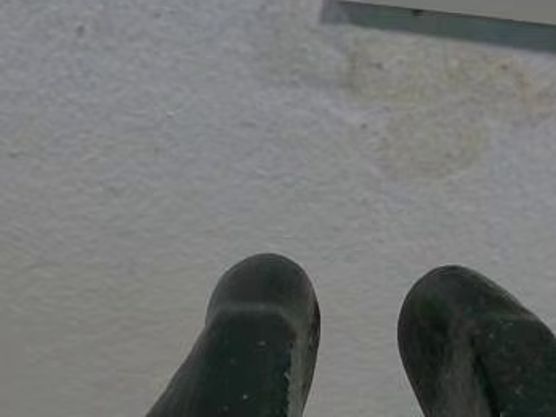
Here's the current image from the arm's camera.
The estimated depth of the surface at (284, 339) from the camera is 7 centimeters.
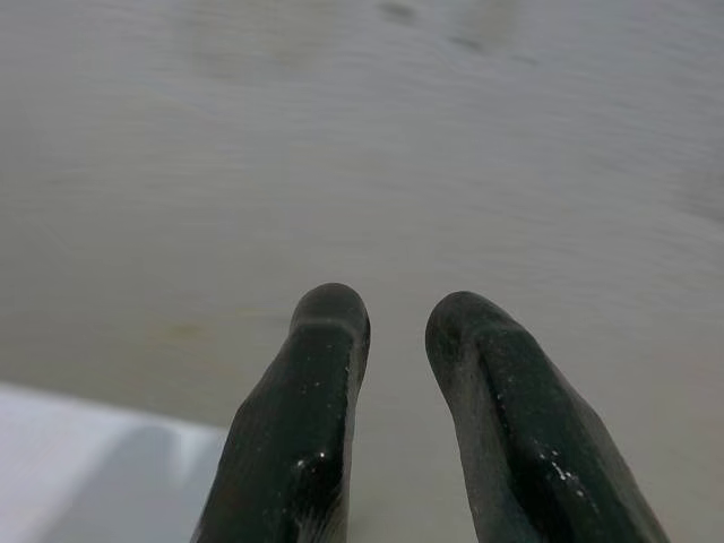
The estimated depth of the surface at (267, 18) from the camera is 23 centimeters.
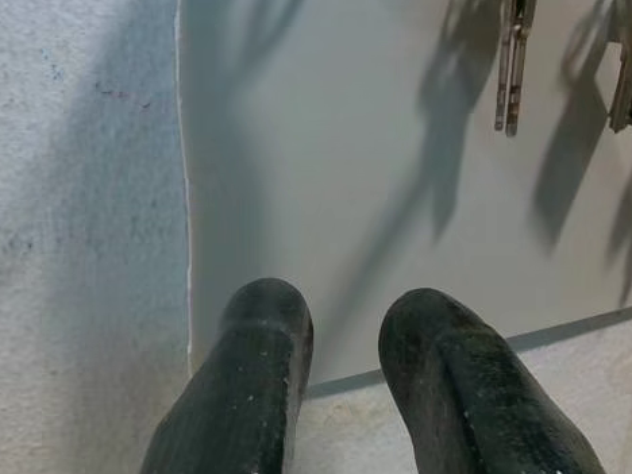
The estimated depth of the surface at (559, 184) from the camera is 22 centimeters.
